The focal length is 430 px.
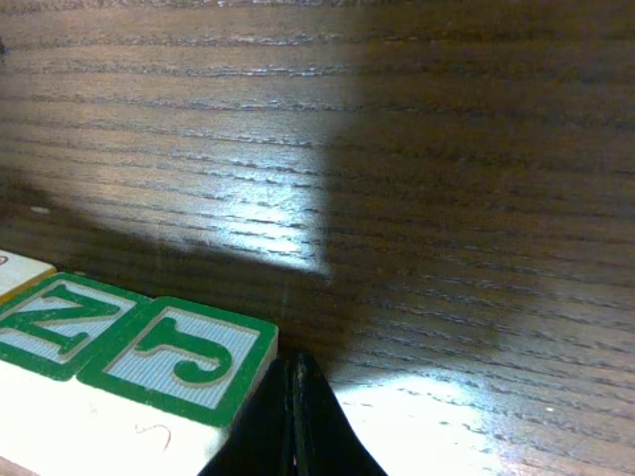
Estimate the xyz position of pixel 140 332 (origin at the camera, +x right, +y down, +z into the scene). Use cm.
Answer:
(-3.6, 1.9, 8.4)

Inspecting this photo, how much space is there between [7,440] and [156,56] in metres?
0.084

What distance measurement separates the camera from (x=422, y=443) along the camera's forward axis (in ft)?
0.311

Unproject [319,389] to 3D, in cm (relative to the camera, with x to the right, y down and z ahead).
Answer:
(0.0, 2.7, 7.7)

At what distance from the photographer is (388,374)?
9.0cm

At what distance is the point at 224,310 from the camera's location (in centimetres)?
9.3

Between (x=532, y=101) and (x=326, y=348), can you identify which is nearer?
(x=532, y=101)

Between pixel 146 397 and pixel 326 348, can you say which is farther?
pixel 326 348

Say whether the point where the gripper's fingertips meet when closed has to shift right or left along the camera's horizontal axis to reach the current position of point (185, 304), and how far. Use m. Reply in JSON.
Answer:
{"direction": "left", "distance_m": 0.022}

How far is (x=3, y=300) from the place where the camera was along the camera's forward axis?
0.287 ft

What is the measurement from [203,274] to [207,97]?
0.037m

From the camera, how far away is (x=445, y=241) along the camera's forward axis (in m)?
0.076

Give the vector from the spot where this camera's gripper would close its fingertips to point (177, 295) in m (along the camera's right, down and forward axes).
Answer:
(-0.024, -0.021, 0.001)

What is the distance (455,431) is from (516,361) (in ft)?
0.070

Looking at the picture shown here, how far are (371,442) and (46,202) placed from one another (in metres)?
0.093

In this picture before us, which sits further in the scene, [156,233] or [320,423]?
[156,233]

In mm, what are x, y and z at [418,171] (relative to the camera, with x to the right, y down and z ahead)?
(17, -11, 73)

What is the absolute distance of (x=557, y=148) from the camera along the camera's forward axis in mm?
67

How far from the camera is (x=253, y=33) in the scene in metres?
0.070

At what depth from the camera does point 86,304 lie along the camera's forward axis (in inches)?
3.53

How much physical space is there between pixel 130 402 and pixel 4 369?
0.088 ft

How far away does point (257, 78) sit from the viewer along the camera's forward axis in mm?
73

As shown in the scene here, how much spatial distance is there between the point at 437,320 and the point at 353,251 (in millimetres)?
20

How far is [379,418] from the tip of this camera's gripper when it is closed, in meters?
0.022
